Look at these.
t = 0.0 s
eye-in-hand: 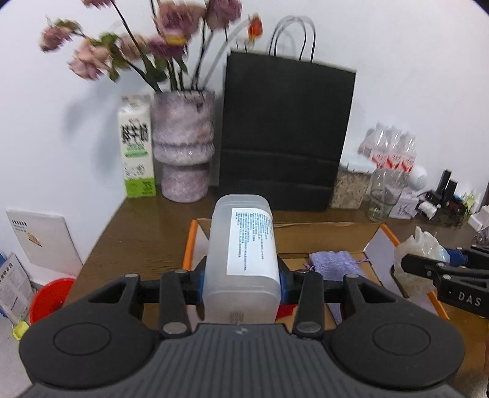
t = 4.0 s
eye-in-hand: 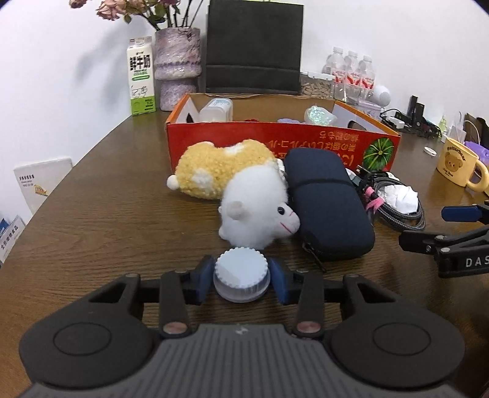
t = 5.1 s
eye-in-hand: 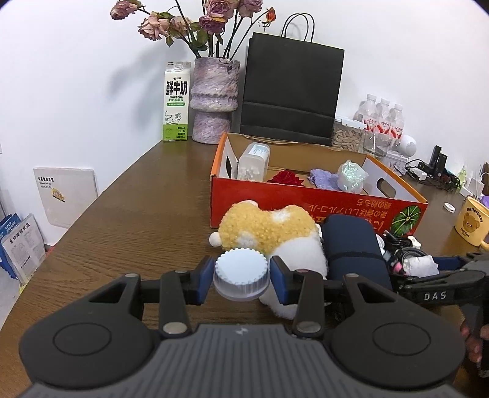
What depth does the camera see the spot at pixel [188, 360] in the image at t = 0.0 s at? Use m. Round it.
The camera is separated from the spot at pixel [188, 360] in the image at t = 0.0 s by 0.05 meters.
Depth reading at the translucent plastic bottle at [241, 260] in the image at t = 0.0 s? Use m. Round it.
The translucent plastic bottle at [241, 260] in the image at t = 0.0 s appears at a camera distance of 0.11 meters.
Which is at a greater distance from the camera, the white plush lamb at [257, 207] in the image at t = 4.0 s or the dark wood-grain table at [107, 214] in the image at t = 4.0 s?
Of the white plush lamb at [257, 207] in the image at t = 4.0 s and the dark wood-grain table at [107, 214] in the image at t = 4.0 s, the more remote from the camera is the dark wood-grain table.
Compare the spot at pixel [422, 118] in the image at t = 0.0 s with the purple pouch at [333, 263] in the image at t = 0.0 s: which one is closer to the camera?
In the depth comparison of the spot at pixel [422, 118] in the image at t = 0.0 s and the purple pouch at [333, 263] in the image at t = 0.0 s, the closer one is the purple pouch at [333, 263] in the image at t = 0.0 s.
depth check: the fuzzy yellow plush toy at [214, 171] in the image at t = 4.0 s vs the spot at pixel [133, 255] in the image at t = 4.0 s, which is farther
Comparing the fuzzy yellow plush toy at [214, 171] in the image at t = 4.0 s with the spot at pixel [133, 255] in the image at t = 4.0 s, the object at greater depth is the fuzzy yellow plush toy at [214, 171] in the image at t = 4.0 s.
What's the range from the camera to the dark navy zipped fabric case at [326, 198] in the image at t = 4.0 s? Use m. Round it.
The dark navy zipped fabric case at [326, 198] in the image at t = 4.0 s is at a depth of 0.20 meters.
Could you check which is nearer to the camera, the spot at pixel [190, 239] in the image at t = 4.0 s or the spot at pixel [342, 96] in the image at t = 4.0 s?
In the comparison between the spot at pixel [190, 239] in the image at t = 4.0 s and the spot at pixel [342, 96] in the image at t = 4.0 s, the closer to the camera is the spot at pixel [190, 239] in the image at t = 4.0 s.
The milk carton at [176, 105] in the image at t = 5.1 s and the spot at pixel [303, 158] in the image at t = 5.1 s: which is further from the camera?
Of the milk carton at [176, 105] in the image at t = 5.1 s and the spot at pixel [303, 158] in the image at t = 5.1 s, the one farther from the camera is the milk carton at [176, 105] in the image at t = 5.1 s.
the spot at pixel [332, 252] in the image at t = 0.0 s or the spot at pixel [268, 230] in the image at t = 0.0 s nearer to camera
Between the spot at pixel [268, 230] in the image at t = 0.0 s and the spot at pixel [332, 252] in the image at t = 0.0 s, the nearer to the camera turns out to be the spot at pixel [268, 230] in the image at t = 0.0 s.
